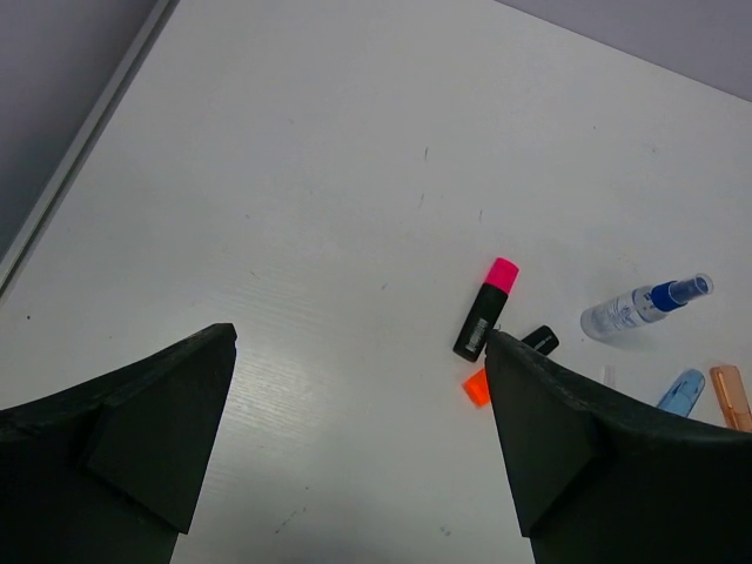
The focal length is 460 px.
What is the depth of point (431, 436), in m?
0.39
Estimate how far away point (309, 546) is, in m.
0.35
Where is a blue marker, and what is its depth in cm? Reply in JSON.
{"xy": [685, 390], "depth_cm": 44.5}
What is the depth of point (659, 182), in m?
0.54
